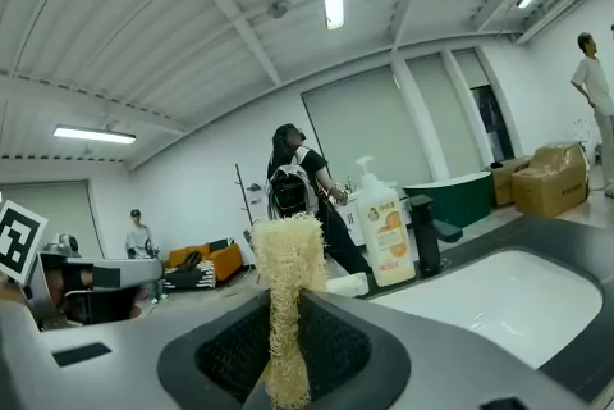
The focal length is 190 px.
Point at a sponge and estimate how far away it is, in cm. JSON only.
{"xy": [288, 247], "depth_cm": 10.2}
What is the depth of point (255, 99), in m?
3.106
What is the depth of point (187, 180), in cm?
349.1
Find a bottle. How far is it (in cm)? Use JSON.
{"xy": [380, 209], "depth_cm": 40.6}
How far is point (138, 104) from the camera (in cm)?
227.2
